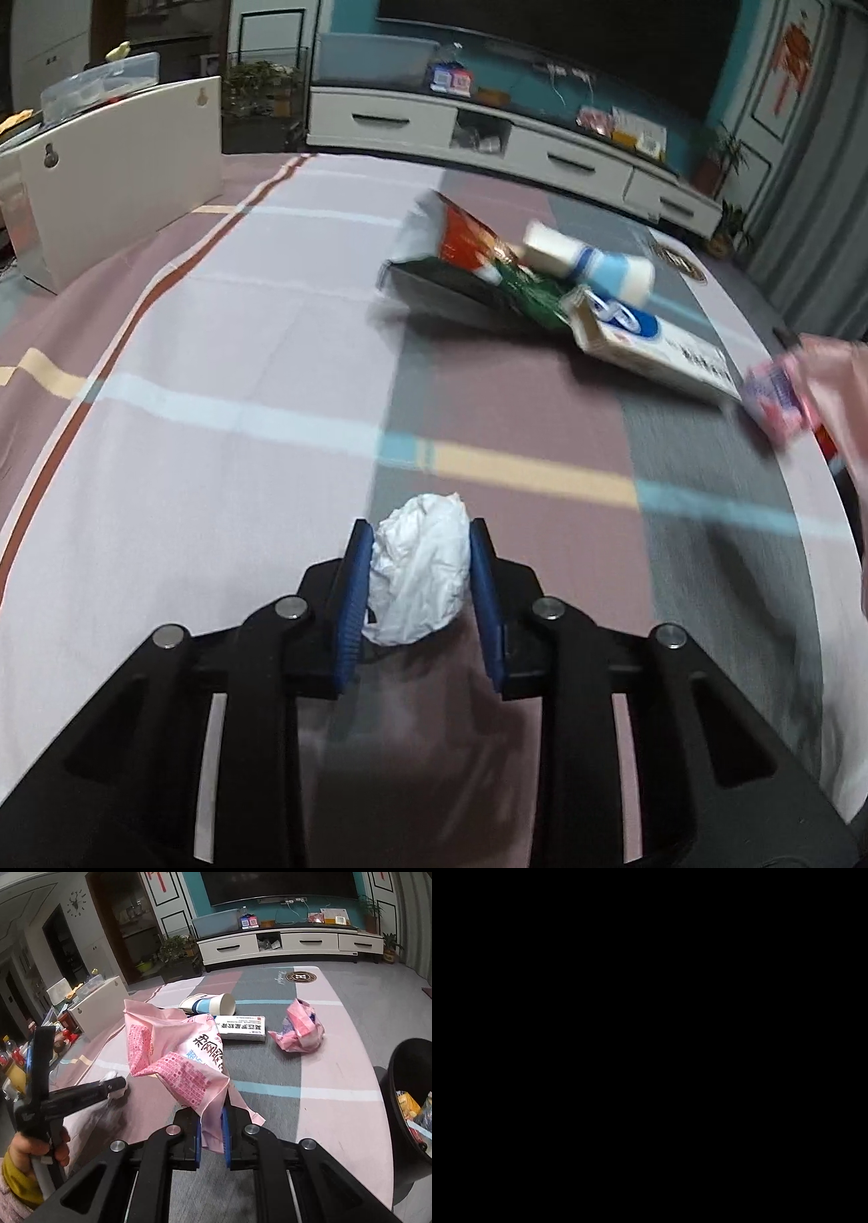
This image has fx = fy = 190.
How far into the scene is the paper cup at (213, 1003), counting from the camera? (in cm)
Answer:
Maybe 32.0 cm.
Need depth of the TV cabinet at (291, 942) from the camera. (in cm)
Answer:
Maybe 148.1 cm.
Estimate the camera's range to the white box at (241, 1031). (in cm)
Answer:
About 27.2 cm from the camera.
am i right that the spot at pixel (343, 1135) is further from camera than the spot at pixel (111, 1041)
(yes/no)
Answer:
no
